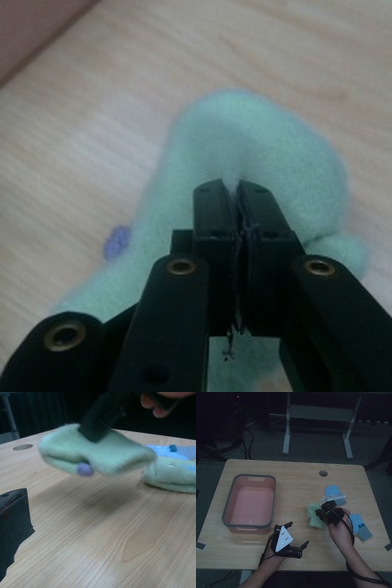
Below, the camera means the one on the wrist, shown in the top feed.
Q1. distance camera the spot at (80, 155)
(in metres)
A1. 0.216 m

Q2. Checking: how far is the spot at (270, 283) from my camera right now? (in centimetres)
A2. 7.8 cm

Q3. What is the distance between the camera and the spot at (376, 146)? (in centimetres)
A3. 21.6 cm

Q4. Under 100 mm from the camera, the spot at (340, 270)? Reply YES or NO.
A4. YES

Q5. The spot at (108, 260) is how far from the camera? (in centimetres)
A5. 18.8 cm

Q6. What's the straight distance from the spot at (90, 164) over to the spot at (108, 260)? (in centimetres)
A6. 6.2 cm

